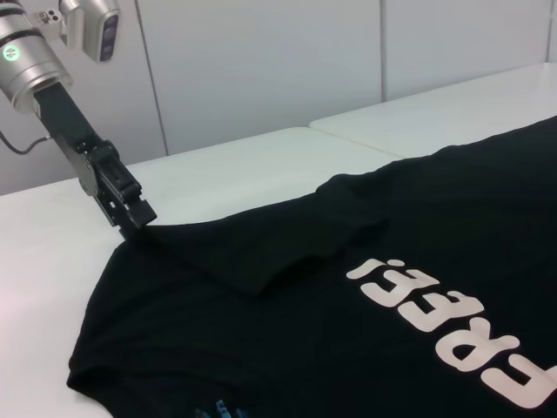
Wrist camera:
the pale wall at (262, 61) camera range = 0.889 m
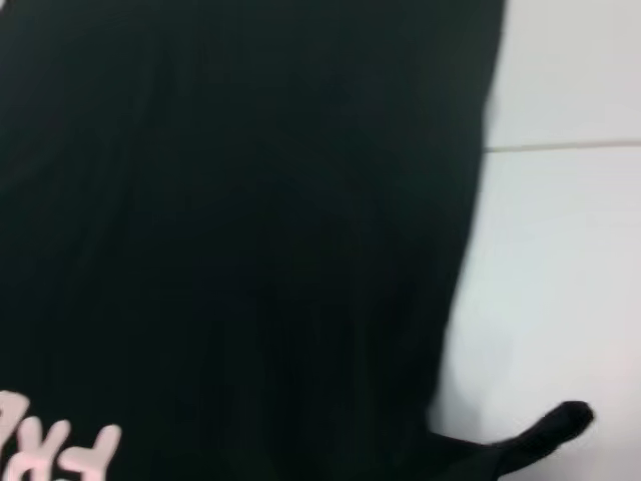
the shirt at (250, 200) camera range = 0.399 m
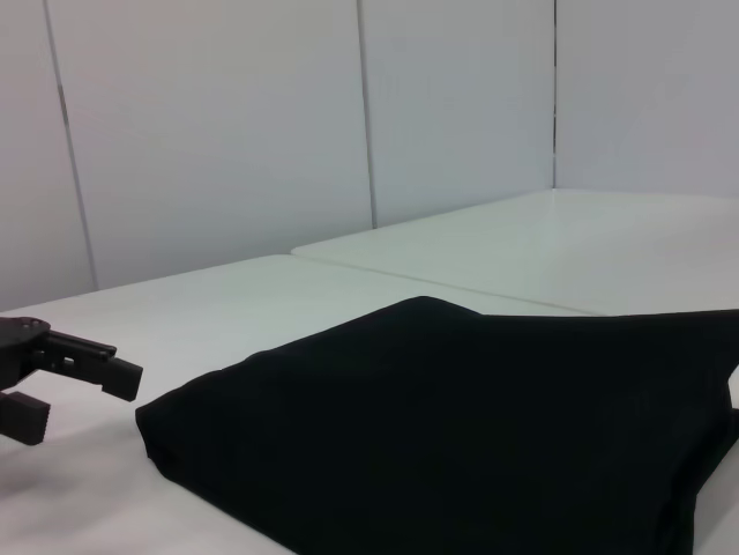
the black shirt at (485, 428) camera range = 0.384 m
